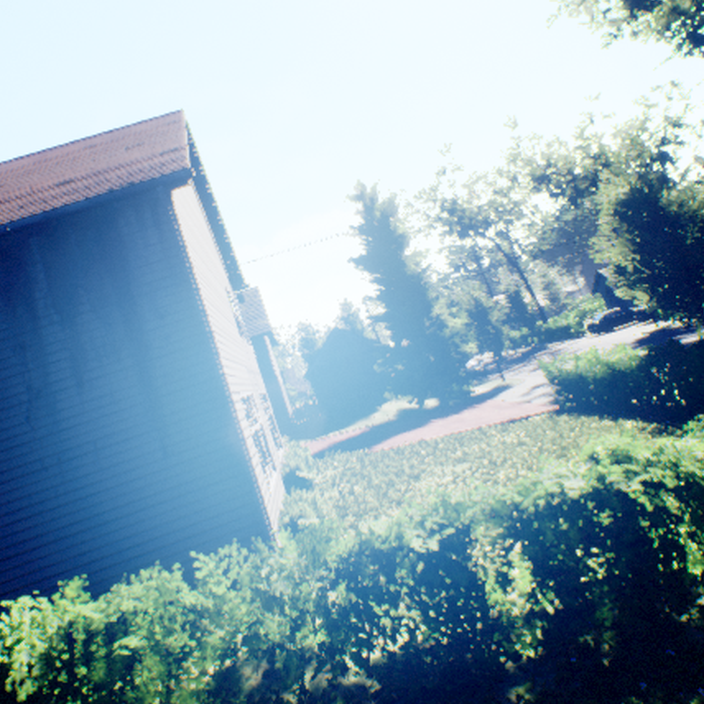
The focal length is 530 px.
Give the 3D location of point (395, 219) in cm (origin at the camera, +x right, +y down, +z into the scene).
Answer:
(275, -859, 3312)

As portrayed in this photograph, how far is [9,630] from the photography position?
16.6ft

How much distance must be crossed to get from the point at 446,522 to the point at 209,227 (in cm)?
1410

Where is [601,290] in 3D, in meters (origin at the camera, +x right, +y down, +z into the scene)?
(27.03, -7.12, 59.16)

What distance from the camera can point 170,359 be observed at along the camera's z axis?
9.14 m

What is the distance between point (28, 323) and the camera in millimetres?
8921

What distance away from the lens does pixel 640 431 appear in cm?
1377

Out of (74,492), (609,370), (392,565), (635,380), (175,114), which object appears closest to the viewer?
(392,565)

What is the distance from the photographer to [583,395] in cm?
1895

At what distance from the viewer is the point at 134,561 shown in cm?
890

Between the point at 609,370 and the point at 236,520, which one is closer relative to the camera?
the point at 236,520

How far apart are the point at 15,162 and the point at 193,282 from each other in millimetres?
9026

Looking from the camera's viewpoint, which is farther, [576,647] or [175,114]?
[175,114]

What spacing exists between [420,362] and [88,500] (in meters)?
23.9

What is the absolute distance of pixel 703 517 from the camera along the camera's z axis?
5723 mm

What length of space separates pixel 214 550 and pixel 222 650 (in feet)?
12.6

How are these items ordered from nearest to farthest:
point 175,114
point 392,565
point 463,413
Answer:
1. point 392,565
2. point 175,114
3. point 463,413

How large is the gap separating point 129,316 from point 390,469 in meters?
7.87

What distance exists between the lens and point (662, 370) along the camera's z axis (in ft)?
53.6

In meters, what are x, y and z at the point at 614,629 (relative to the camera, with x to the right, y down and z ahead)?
(2.51, 2.62, 5.69)

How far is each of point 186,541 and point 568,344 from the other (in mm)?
42721

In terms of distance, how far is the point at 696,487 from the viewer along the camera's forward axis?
566 cm

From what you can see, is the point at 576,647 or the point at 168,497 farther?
the point at 168,497
